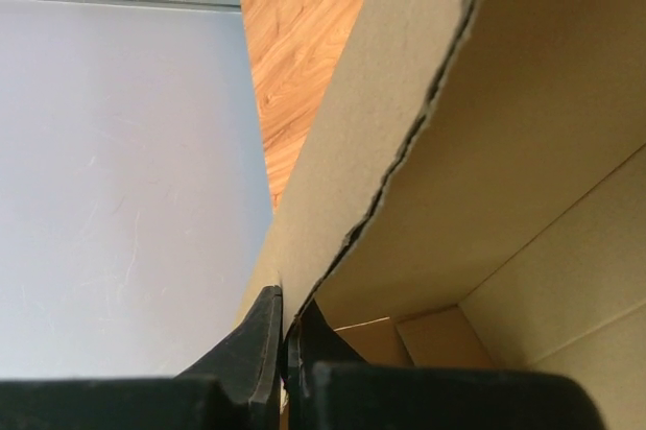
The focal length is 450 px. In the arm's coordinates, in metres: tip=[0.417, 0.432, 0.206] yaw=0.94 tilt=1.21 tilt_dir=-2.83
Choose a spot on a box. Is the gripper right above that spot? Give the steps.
Box: at (503, 216)
Spot straight below the gripper: (611, 235)
Gap right in the image ~ -0.023 m
Gap up in the image ~ 0.011 m
Image right, in the arm's axes = (cos(yaw), sin(yaw)) = (cos(0.94), sin(0.94)) = (0.590, 0.808)
Image up, in the arm's axes = (-sin(yaw), cos(yaw)) = (-0.808, 0.590)
Move = gap right * image right + gap up * image up = -0.023 * (0.590, 0.808) + 0.011 * (-0.808, 0.590) = (-0.022, -0.012) m
Goal = tip + move = (0.417, 0.432) + (-0.022, -0.012) = (0.395, 0.420) m
Distance to move = sqrt((-0.022)**2 + (-0.012)**2) = 0.025 m
Lined up (within 0.02 m)? 0.025 >= 0.02, so no
